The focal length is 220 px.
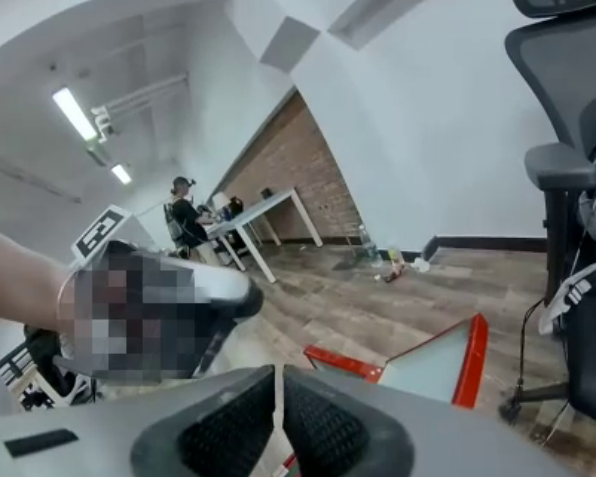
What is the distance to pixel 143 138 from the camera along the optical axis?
3.727m

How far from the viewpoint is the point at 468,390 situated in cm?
16.0

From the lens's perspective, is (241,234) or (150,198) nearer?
(241,234)

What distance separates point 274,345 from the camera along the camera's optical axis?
1359mm

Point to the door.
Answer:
[439,367]

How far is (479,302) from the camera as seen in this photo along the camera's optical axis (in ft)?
2.910

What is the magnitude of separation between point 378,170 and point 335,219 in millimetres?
947

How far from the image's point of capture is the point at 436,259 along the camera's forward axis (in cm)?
134.6

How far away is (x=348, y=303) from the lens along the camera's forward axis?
4.610ft

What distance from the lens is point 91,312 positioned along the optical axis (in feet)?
0.419

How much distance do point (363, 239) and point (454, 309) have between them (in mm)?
806

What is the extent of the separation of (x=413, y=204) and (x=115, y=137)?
4.546 meters

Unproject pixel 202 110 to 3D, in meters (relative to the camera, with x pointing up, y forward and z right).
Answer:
(1.819, 2.792, -1.296)

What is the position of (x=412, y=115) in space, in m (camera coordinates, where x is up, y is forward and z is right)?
(0.691, 1.125, 0.641)

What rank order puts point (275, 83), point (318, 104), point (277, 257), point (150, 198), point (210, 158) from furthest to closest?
1. point (150, 198)
2. point (210, 158)
3. point (277, 257)
4. point (275, 83)
5. point (318, 104)

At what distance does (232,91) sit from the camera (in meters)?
2.060

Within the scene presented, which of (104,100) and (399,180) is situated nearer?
(399,180)

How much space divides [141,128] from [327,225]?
3814 millimetres
